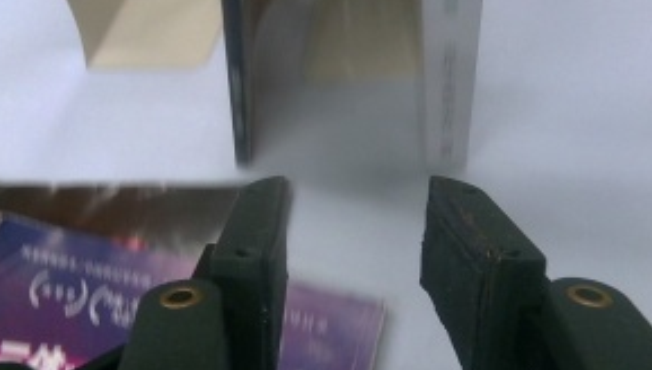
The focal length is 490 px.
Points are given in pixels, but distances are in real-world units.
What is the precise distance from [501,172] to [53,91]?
10.41 inches

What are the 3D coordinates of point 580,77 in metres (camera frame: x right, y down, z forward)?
(0.110, -0.047, 0.214)

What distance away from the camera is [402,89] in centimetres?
23.4

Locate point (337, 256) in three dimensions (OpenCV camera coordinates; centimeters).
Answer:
(0.5, 2.9, 20.1)

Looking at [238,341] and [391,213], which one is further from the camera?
[391,213]

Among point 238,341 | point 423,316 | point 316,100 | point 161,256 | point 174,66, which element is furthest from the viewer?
point 174,66

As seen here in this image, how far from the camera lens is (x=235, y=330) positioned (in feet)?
0.238

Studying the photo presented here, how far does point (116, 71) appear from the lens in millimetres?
293

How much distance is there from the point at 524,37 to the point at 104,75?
235mm

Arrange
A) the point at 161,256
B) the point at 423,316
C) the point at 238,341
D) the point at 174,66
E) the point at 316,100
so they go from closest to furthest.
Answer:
the point at 238,341 < the point at 423,316 < the point at 161,256 < the point at 316,100 < the point at 174,66

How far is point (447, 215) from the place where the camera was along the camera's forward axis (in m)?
0.088

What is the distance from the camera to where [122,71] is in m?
0.291

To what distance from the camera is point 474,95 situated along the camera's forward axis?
8.76 inches

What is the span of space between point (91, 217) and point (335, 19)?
0.534 ft

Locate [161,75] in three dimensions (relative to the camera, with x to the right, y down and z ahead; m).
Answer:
(-0.095, -0.063, 0.280)

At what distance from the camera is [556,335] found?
65mm

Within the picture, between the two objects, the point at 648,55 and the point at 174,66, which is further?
the point at 174,66

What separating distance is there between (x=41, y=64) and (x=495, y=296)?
335mm

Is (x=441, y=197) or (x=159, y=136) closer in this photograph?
(x=441, y=197)

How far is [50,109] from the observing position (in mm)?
290

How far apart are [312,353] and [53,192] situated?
0.165 meters

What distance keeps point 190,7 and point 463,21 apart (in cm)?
21.7

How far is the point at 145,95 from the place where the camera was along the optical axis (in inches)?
10.82
